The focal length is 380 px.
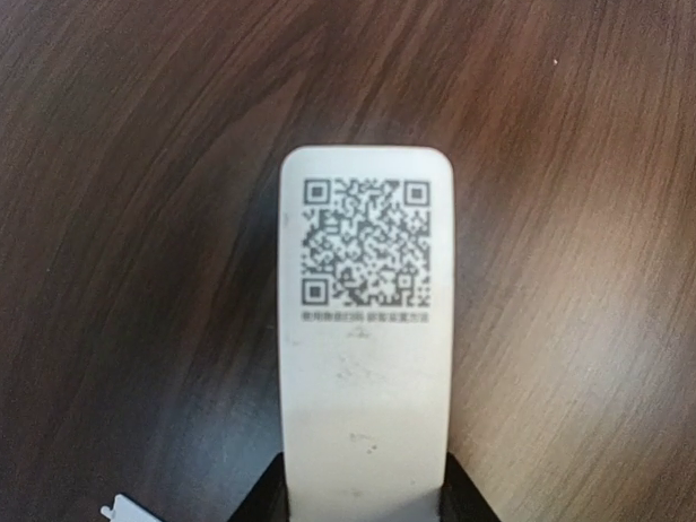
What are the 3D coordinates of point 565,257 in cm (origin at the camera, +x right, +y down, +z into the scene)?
(6.7, -0.2, 10.4)

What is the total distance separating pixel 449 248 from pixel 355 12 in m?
0.100

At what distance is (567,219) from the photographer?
0.105 metres

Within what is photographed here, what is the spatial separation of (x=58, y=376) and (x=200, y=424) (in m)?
0.067

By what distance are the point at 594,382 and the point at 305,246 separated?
0.099m

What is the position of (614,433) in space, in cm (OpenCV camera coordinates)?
(8.8, 5.7, 9.6)

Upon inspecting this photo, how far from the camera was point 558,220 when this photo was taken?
0.105 meters

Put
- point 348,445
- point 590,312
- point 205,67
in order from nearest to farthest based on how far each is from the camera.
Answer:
point 348,445 < point 590,312 < point 205,67

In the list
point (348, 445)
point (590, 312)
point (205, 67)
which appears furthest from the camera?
point (205, 67)

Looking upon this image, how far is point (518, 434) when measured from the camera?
0.100 m

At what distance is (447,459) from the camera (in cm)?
8.3

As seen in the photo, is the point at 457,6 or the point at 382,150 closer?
the point at 382,150

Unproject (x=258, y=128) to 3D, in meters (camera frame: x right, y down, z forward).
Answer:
(-0.029, -0.043, 0.117)

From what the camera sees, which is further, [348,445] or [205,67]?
[205,67]

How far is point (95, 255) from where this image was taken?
0.118 meters

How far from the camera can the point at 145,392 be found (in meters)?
0.111

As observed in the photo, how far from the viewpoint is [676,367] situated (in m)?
0.096

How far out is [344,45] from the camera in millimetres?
117

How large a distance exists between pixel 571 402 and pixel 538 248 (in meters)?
0.050

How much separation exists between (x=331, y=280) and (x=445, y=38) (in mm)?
98

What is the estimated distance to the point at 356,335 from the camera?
0.073 meters

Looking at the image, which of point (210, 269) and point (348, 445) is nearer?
point (348, 445)

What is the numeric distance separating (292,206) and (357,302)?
2.3 cm
